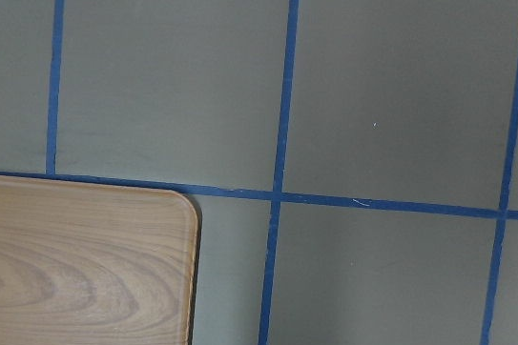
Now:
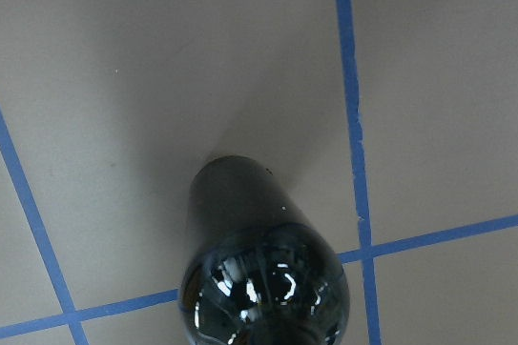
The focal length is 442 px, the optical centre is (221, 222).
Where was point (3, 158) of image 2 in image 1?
[262, 292]
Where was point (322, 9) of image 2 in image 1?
[481, 265]
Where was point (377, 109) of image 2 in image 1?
[500, 331]
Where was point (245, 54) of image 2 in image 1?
[429, 276]
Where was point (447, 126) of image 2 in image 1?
out of view
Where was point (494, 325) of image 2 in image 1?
out of view
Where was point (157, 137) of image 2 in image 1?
[361, 308]
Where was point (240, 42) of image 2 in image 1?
[428, 269]
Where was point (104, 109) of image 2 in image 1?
[335, 282]
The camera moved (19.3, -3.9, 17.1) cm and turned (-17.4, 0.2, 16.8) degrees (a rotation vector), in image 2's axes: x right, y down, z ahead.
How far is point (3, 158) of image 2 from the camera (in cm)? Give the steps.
Same point in image 1: (262, 292)
Lens distortion: small
Corrected for the turn = (262, 292) rotated by (17.4, -0.2, -16.8) degrees = (259, 144)
Parallax in x = 259 - 3 = 256 px
Pixels from centre = 259 - 221 = 38 px
Depth = (focal length * move right - pixels from centre * move ahead) / parallax = (442 * 19.3 - 38 * 17.1) / 256 = (8530.6 - 649.8) / 256 = 7880.8 / 256 = 30.8 cm
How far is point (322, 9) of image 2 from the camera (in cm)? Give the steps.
Same point in image 1: (481, 265)
Lens distortion: small
Corrected for the turn = (481, 265) rotated by (17.4, -0.2, -16.8) degrees = (471, 50)
Parallax in x = 471 - 322 = 149 px
Pixels from centre = 471 - 221 = 250 px
Depth = (focal length * move right - pixels from centre * move ahead) / parallax = (442 * 19.3 - 250 * 17.1) / 149 = (8530.6 - 4275) / 149 = 4255.6 / 149 = 28.6 cm
